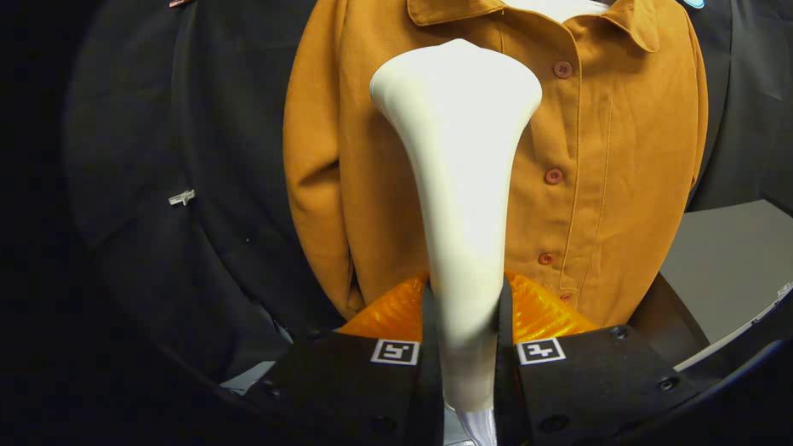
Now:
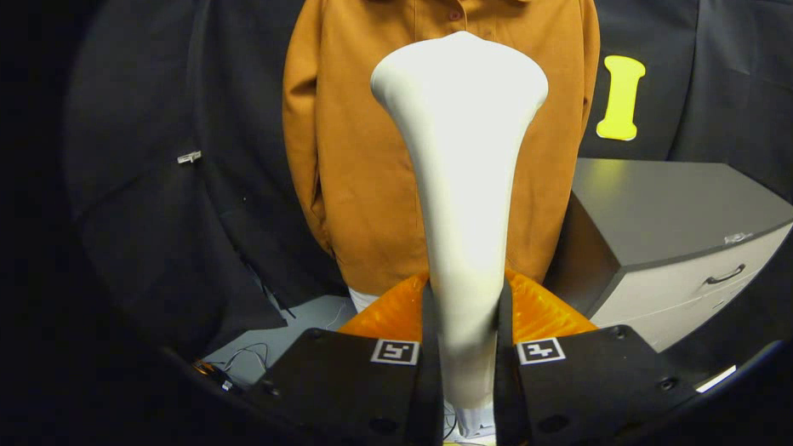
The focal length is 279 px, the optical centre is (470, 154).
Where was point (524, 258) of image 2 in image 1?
hidden
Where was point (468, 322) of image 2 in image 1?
moved
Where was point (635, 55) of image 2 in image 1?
hidden
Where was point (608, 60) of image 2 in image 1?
hidden
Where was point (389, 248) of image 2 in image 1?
hidden
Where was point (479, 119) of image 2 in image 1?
moved
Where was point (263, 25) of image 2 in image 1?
[255, 44]
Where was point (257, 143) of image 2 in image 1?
[256, 184]
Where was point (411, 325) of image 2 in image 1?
on the gripper
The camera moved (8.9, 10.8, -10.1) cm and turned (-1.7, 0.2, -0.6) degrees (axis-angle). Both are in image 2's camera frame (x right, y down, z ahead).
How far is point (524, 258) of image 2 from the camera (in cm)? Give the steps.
Match in image 1: hidden, so can't triangulate
Depth by eye ≈ 38.1 cm
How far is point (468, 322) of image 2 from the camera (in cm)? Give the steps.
Match in image 1: it moved, so can't triangulate
Depth by eye ≈ 10.5 cm
